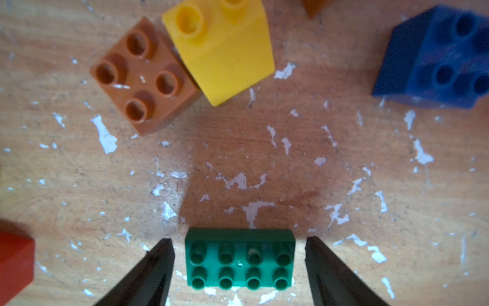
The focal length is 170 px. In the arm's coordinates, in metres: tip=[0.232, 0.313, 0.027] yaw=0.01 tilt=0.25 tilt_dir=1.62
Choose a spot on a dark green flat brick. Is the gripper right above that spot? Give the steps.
Dark green flat brick: pixel (240, 261)
Spot straight below the gripper: (240, 244)
Offset right in the image ≈ 0.001 m
Offset up in the image ≈ -0.009 m
Image right, in the arm's axes = (cos(yaw), sin(yaw)) = (cos(0.01), sin(0.01)) = (1.000, 0.010)
Image up, in the arm's axes = (-sin(yaw), cos(yaw)) = (-0.010, 1.000)
Move = offset right × image right + offset up × image up = 0.001 × (1.000, 0.010) + (-0.009) × (-0.010, 1.000) = (0.001, -0.009) m
New position = tip + move = (0.232, 0.313) + (0.001, -0.009) = (0.233, 0.304) m
Distance to move = √(0.001² + (-0.009)²) = 0.009 m
Lined up (within 0.02 m)? 0.009 < 0.02, so yes
